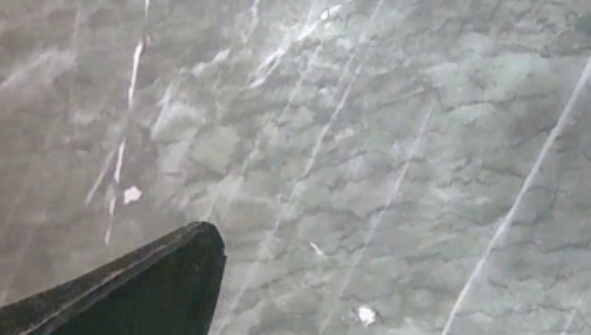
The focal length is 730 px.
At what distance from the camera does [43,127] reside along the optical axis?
34.0 cm

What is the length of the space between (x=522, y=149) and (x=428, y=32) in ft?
0.179

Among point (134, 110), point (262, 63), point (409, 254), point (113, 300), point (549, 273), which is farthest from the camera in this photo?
point (134, 110)

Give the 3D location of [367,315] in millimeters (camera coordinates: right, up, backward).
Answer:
(25, -50, -252)

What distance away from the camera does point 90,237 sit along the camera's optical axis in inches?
12.54

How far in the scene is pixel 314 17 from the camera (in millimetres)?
278

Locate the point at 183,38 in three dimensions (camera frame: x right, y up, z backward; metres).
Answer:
(-0.043, 0.052, -0.308)

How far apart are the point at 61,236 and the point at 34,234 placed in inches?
0.57

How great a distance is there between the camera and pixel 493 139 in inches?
9.30

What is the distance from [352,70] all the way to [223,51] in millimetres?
57

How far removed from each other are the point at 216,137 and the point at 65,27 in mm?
97

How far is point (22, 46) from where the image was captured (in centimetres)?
35.3

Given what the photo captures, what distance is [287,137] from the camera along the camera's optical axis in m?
0.277

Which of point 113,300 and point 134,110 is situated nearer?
point 113,300

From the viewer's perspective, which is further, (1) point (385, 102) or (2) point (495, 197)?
(1) point (385, 102)

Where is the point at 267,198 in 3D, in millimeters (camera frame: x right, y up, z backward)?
(-9, -11, -278)

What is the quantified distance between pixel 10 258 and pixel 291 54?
0.496 ft

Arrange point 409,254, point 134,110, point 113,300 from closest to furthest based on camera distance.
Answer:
point 113,300 → point 409,254 → point 134,110

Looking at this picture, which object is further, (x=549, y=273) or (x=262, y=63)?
(x=262, y=63)

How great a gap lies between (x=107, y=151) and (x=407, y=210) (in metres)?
0.135

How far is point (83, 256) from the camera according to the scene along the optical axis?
1.046 feet

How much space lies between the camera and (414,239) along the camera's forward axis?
24.6 cm

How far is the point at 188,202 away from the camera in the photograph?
296mm
